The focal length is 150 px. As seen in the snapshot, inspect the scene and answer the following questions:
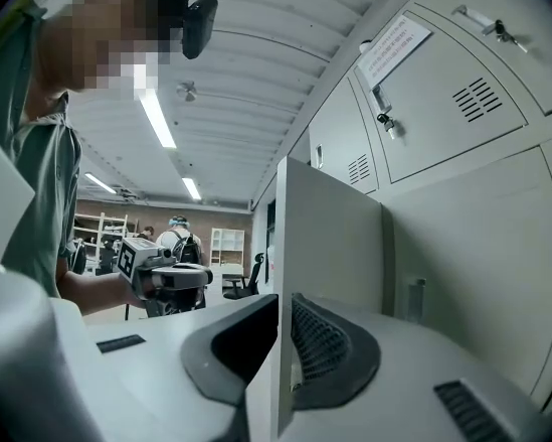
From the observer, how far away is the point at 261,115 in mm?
1687

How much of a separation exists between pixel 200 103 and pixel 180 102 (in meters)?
0.256

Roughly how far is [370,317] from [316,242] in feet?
0.298

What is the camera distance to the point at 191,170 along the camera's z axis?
2.997 m

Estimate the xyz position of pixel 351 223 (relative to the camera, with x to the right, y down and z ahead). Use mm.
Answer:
(100, 3, 190)

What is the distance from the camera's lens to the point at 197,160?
2636 mm

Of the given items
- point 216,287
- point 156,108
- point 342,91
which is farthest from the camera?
point 216,287

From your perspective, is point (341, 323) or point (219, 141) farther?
point (219, 141)

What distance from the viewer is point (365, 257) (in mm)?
203

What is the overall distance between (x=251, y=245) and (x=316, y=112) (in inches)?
158.83

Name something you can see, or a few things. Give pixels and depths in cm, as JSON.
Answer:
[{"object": "door", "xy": [327, 234], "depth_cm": 15.9}]

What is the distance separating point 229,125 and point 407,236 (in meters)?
2.275

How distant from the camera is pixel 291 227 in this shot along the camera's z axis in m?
0.140

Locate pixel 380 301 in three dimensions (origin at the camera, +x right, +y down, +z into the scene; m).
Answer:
(0.193, 0.150, 0.230)

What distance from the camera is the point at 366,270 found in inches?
7.94

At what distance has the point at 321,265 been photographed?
0.147 m

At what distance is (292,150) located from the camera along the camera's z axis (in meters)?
2.028

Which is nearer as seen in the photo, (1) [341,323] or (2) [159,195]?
(1) [341,323]
